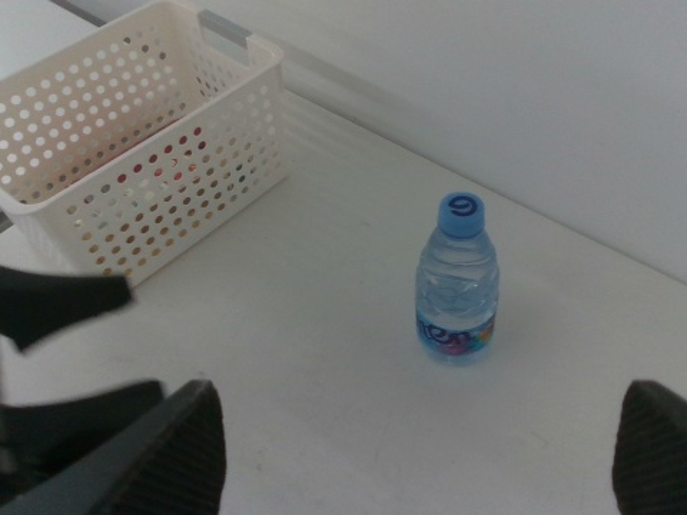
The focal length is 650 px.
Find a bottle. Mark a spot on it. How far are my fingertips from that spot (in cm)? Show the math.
Where the fingertips would meet: pixel (420, 428), depth ≈ 11.9 cm
Bottle: pixel (460, 269), depth ≈ 45.5 cm
Forward = object depth - fingertip depth = 45.5 - 11.9 = 33.6 cm
Right of the fingertips ≈ 4.6 cm
Down from the fingertips ≈ -2.2 cm
Total distance = sqrt(forward^2 + right^2 + down^2) = sqrt(33.6^2 + 4.6^2 + (-2.2)^2) = 34.0 cm
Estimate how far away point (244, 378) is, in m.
0.539
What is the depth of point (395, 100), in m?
0.712
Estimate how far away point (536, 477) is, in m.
0.496
